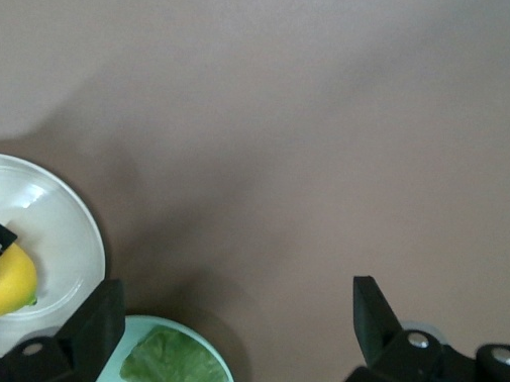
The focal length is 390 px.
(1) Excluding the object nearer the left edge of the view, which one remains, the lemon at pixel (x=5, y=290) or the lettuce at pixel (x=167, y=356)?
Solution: the lettuce
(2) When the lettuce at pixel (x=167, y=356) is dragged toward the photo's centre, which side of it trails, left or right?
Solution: left
